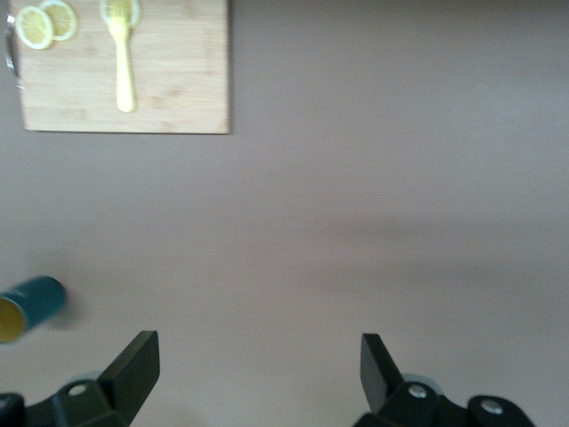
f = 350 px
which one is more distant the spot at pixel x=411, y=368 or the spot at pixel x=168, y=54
The spot at pixel x=411, y=368

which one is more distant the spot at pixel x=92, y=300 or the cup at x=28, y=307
The spot at pixel x=92, y=300

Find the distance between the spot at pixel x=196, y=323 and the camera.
Roughly 62.5 centimeters

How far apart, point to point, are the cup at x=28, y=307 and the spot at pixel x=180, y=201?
Roughly 28.7 centimeters

